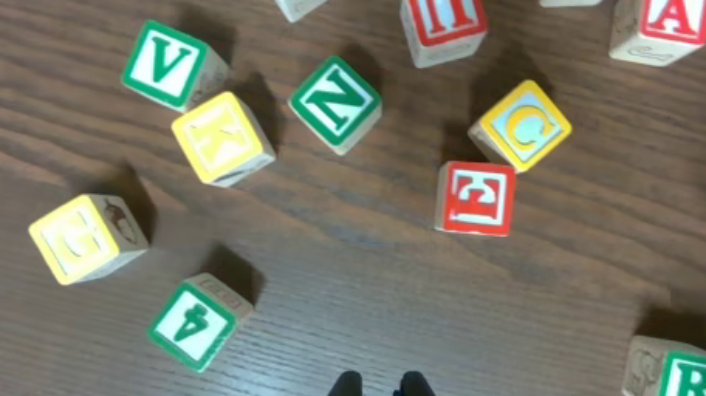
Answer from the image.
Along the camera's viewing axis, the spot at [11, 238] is 252 mm out.
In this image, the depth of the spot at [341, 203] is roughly 245 mm.
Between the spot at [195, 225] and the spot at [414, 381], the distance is 185 mm.
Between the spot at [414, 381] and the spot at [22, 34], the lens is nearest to the spot at [414, 381].
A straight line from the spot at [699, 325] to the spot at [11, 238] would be 340 mm long.
